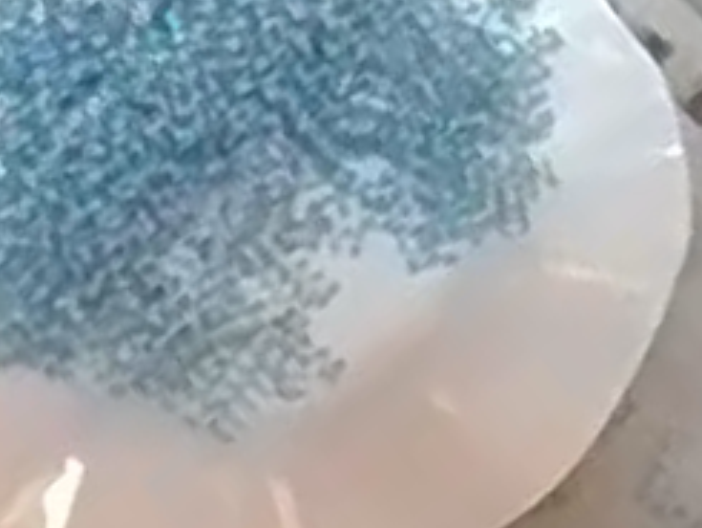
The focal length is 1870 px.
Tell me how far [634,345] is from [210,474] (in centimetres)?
9.2

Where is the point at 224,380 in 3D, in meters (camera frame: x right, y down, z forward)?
(-0.027, 0.025, 0.399)

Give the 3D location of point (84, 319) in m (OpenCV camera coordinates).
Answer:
(-0.056, 0.012, 0.394)

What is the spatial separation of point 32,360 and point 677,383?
0.14 meters

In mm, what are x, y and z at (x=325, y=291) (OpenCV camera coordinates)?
(-6, 6, 408)

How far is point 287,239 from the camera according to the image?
0.41 meters

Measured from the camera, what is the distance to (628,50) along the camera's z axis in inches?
16.36

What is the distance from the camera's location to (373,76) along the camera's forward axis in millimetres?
411

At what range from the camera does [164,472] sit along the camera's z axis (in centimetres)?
38.5

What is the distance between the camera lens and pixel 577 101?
418 millimetres

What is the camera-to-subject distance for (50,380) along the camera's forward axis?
0.39 metres

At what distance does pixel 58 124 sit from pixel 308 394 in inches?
3.07

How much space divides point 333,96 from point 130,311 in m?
0.06

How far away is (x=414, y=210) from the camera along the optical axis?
41.2 cm

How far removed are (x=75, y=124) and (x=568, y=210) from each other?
0.11 meters

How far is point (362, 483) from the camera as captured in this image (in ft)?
1.27

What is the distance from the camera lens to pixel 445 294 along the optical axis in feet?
1.35

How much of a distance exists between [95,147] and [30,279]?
0.03m
